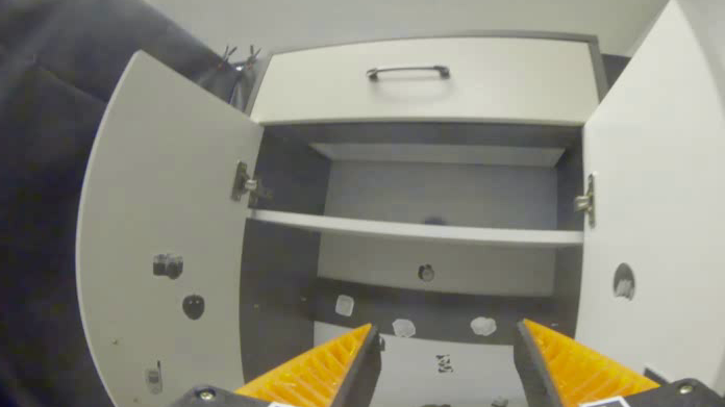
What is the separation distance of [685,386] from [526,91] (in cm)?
39.6

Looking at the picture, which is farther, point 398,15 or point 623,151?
point 398,15

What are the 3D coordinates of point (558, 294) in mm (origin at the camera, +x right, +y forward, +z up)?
(324, 479, -184)

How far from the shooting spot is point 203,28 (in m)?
1.528

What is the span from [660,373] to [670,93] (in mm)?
202

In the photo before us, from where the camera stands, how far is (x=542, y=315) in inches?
21.19

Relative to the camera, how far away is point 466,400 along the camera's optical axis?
55.2 centimetres

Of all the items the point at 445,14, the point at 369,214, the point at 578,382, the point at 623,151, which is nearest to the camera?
the point at 578,382

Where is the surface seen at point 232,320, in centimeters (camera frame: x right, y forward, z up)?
(-20.2, 44.9, -19.4)

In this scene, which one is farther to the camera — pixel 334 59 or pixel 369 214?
pixel 369 214

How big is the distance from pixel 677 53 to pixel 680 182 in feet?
0.299

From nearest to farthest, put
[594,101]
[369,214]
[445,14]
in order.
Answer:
[594,101] → [369,214] → [445,14]

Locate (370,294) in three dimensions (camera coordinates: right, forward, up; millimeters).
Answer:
(10, 673, -212)

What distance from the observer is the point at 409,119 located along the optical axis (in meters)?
0.404

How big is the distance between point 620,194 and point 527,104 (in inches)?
7.22

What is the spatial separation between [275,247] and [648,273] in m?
0.537

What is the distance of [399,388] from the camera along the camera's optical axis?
606 mm

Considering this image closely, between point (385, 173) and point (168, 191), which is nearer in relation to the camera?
point (168, 191)

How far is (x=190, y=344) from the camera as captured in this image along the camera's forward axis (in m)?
0.359

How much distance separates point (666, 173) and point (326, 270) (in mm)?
661

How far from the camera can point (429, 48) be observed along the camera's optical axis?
0.421 metres

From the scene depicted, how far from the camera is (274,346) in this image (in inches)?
21.62

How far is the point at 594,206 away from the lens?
28.8 centimetres
